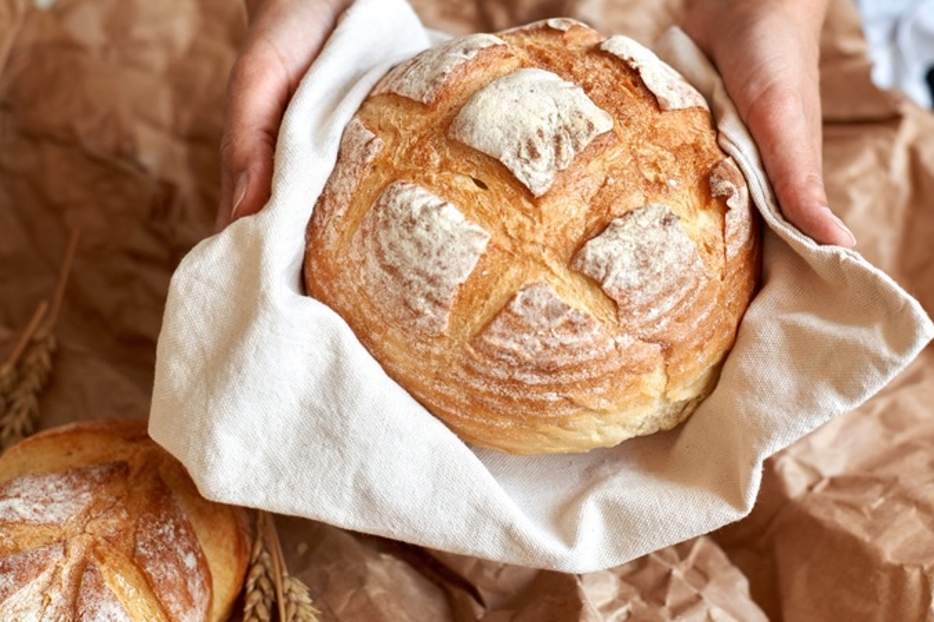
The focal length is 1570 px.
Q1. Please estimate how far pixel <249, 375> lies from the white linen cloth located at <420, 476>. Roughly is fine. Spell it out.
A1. Nine centimetres

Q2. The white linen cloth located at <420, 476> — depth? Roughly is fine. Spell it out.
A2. Seventy-four centimetres

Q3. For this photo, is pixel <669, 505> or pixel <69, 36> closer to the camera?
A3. Pixel <669, 505>

